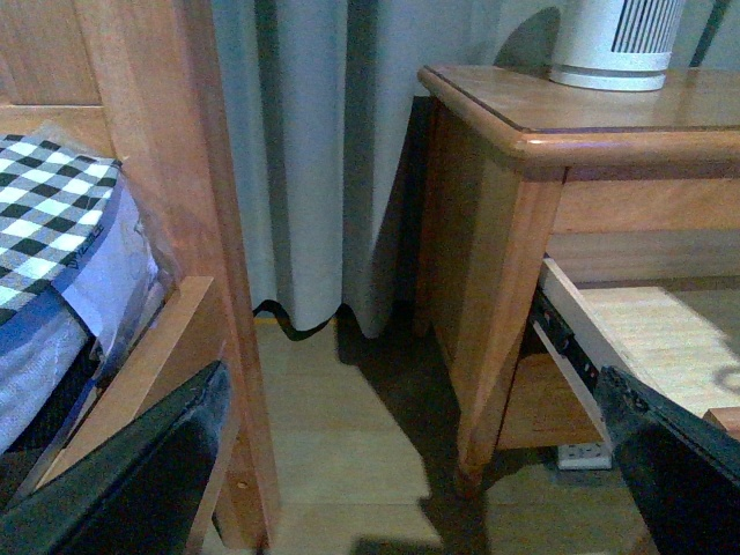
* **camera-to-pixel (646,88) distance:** 53.3cm
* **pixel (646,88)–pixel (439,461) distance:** 56.5cm
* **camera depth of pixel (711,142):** 35.6cm
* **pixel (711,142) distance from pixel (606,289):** 15.8cm
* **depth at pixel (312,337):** 95.8cm
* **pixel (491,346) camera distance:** 46.4cm
